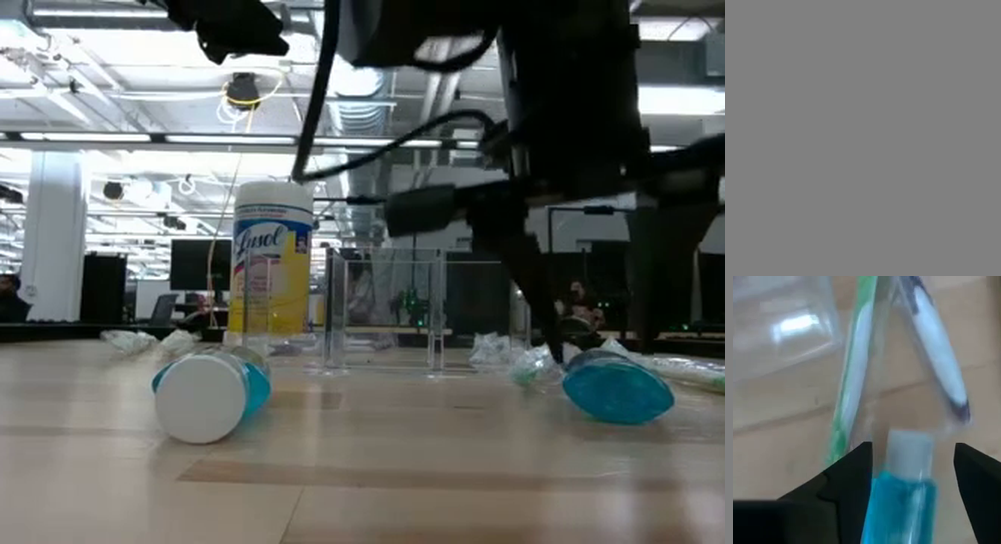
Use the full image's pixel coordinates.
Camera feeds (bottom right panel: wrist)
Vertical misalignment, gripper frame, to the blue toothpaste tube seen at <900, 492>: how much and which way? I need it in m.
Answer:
0.017 down
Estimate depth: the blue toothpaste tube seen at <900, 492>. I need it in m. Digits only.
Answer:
0.110
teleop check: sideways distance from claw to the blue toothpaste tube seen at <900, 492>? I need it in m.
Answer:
0.007 left
